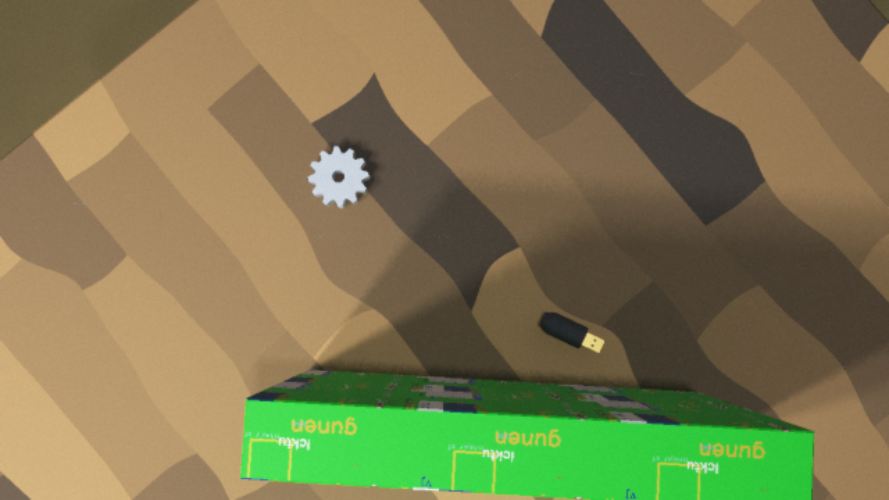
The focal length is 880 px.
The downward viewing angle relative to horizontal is 86°.
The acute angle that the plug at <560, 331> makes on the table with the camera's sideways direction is 25°.
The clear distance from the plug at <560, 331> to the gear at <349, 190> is 13.3cm.
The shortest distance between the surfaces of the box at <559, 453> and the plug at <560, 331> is 2.1cm.
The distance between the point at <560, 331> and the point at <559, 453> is 16.9cm.
